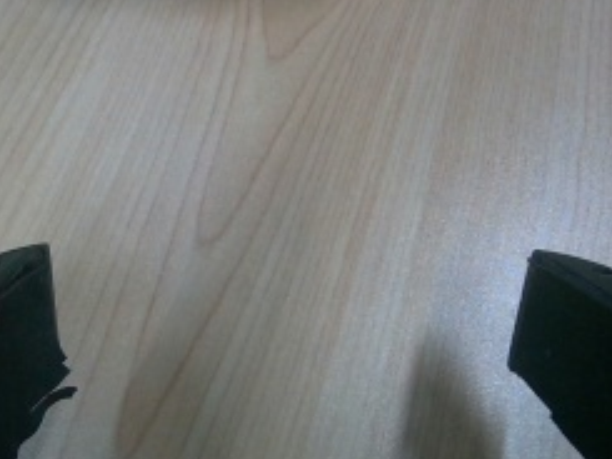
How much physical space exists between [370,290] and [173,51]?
0.088m

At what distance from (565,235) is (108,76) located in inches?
4.91

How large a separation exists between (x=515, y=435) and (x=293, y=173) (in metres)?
0.076

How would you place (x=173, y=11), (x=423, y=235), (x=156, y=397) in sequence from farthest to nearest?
1. (x=173, y=11)
2. (x=423, y=235)
3. (x=156, y=397)

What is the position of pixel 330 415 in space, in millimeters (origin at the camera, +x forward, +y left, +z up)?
(112, -5, -39)

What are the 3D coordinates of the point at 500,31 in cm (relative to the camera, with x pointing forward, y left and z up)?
(16.2, -5.3, 5.5)

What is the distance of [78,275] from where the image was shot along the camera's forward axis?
12.2 centimetres

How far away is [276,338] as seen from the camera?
0.390 ft

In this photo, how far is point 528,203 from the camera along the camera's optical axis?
0.138 m

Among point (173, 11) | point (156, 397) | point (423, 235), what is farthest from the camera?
point (173, 11)

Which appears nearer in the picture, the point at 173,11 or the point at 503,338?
the point at 503,338

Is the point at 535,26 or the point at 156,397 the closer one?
the point at 156,397

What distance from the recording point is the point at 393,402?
0.115m

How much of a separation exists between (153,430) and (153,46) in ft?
0.349

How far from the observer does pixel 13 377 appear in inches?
2.88

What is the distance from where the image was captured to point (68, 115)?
0.143 metres

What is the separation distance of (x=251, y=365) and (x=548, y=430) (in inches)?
2.42

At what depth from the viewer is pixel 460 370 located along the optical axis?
119 millimetres

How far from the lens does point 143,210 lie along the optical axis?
131 mm

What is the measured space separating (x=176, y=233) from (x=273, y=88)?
5.0 cm

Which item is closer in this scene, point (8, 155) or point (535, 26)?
point (8, 155)

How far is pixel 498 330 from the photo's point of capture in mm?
123

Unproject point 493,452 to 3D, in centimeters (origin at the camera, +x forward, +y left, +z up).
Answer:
(11.1, -3.7, -4.5)
